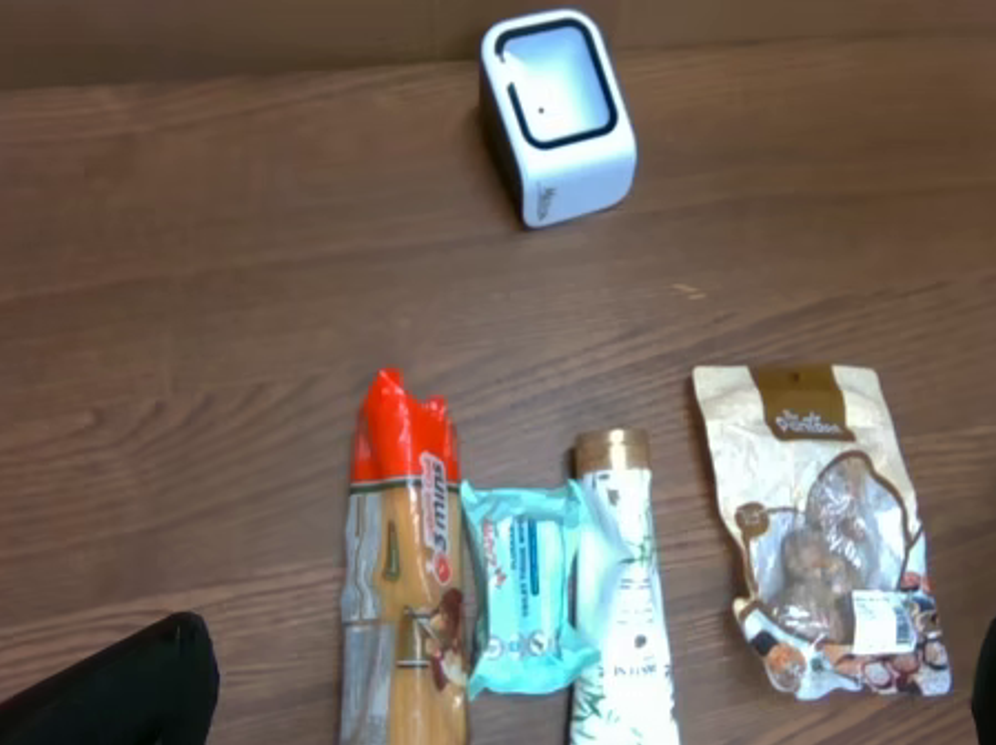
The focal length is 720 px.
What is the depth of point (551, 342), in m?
0.52
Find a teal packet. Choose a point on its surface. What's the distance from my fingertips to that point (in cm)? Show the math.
Where the fingertips would meet: pixel (576, 656), depth ≈ 9.5 cm
Teal packet: pixel (529, 522), depth ≈ 44.4 cm
Forward = object depth − fingertip depth = 44.4 − 9.5 = 34.9 cm
Right of the fingertips ≈ -3.3 cm
Down from the fingertips ≈ 4.1 cm
Straight-line distance = √(forward² + right² + down²) = √(34.9² + (-3.3)² + 4.1²) = 35.3 cm
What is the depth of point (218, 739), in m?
0.40
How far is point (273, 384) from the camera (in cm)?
47.5
